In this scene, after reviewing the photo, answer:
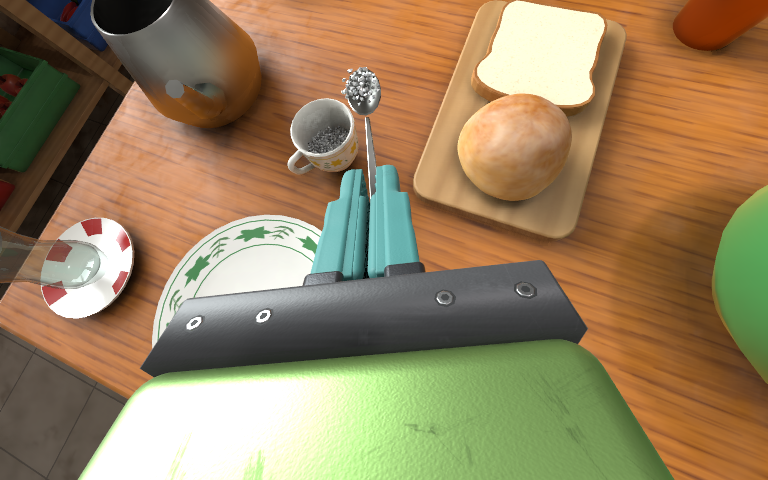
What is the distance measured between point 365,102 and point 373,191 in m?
0.058

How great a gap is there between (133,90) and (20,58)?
134.4 cm

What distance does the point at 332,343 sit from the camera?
0.188 ft

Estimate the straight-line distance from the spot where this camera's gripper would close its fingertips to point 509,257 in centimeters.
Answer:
16.2

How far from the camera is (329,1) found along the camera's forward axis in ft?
1.105

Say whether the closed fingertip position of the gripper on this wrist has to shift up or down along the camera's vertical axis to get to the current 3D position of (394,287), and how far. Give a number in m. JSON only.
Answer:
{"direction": "down", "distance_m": 0.039}

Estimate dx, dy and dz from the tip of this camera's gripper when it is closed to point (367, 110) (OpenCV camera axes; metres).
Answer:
(-0.004, -0.050, 0.013)

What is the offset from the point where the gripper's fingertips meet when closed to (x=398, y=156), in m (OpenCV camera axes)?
(0.021, -0.059, 0.131)

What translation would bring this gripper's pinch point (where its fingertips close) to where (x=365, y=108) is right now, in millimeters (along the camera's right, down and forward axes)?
(-6, -53, 15)

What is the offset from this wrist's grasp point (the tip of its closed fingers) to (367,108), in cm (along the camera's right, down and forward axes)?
(-0.4, -5.3, 1.5)

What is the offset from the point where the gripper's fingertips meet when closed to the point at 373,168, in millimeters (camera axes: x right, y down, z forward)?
(0, -14, 9)

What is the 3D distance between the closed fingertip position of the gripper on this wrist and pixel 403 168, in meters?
0.138

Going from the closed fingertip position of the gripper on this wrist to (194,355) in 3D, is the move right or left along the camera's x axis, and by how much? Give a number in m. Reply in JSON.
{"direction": "left", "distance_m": 0.036}

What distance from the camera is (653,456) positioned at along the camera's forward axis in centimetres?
3.8

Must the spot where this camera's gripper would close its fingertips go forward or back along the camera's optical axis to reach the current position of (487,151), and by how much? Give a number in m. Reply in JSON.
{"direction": "forward", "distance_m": 0.059}

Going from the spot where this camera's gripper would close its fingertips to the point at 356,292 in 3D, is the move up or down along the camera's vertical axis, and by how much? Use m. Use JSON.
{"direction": "down", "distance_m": 0.041}

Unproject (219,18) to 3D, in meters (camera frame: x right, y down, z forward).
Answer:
(-0.158, -0.213, 0.261)

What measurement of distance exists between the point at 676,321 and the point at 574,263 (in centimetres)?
8.7

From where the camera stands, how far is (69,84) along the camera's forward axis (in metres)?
1.047

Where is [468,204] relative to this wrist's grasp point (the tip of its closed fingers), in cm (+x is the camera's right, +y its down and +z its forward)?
(8.3, -0.5, 9.8)
